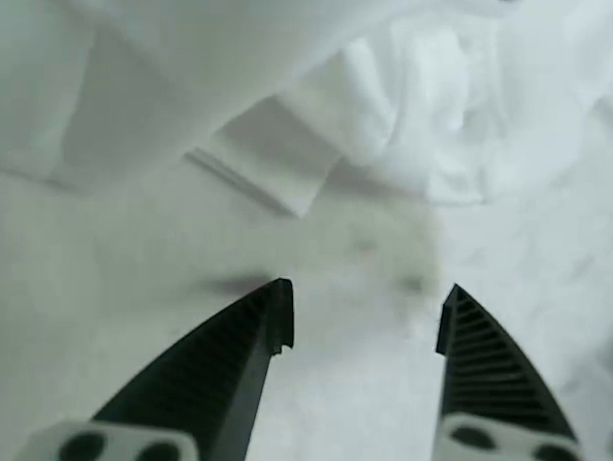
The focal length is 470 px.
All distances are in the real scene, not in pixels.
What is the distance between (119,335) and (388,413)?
0.258ft

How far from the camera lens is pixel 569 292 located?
134mm

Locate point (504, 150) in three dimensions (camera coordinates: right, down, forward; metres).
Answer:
(0.052, -0.021, 0.124)

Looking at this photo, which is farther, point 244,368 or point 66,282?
point 66,282

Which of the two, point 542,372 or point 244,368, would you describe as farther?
point 542,372

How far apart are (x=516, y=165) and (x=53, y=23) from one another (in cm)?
12.0

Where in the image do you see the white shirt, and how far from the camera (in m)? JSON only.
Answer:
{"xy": [289, 105], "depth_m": 0.117}

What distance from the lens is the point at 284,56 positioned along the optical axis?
0.11 m

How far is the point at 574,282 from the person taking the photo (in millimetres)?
133

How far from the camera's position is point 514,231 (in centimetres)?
12.9

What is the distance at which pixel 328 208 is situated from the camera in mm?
124

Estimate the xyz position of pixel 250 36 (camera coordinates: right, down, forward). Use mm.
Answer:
(-13, -46, 111)

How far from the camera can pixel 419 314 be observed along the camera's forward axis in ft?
0.43

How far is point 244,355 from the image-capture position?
100mm

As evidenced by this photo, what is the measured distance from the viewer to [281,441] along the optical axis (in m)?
0.14

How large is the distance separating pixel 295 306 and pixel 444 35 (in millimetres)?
80

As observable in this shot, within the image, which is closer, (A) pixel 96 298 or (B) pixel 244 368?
(B) pixel 244 368

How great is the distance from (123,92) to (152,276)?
0.05 m
